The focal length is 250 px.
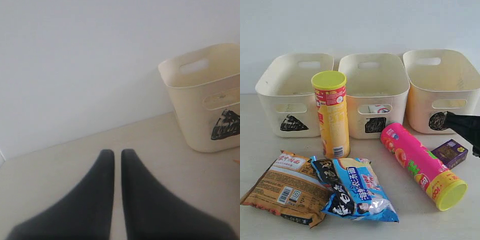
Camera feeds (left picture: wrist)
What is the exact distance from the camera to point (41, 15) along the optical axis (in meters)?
0.589

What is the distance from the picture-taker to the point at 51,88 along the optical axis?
672 millimetres

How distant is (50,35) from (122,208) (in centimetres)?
43.7

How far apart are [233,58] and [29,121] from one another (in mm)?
555

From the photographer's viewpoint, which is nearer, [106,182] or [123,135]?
[106,182]

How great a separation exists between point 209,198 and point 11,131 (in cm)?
57.3

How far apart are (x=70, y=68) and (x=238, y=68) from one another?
0.403 meters

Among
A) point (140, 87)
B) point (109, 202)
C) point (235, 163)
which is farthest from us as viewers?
point (140, 87)

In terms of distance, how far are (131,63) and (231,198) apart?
0.394 m

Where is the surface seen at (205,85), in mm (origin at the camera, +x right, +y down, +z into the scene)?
(137, -55, 404)

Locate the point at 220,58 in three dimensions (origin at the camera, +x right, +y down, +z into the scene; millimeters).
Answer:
(245, -149, 612)

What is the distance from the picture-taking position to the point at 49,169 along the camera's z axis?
2.025ft

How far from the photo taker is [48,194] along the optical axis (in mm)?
524

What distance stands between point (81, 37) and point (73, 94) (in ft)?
0.501

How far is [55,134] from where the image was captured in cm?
73.8

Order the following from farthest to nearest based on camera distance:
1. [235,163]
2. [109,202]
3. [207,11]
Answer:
[207,11]
[235,163]
[109,202]

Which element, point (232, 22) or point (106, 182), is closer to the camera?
point (106, 182)

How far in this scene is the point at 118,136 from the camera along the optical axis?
0.661 meters

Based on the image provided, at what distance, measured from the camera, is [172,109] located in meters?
0.697

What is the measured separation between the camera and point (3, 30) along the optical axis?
60.6 cm

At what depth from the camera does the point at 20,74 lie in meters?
0.655

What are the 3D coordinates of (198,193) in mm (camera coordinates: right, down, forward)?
(123, 114, 402)

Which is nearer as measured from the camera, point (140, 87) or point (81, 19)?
point (81, 19)
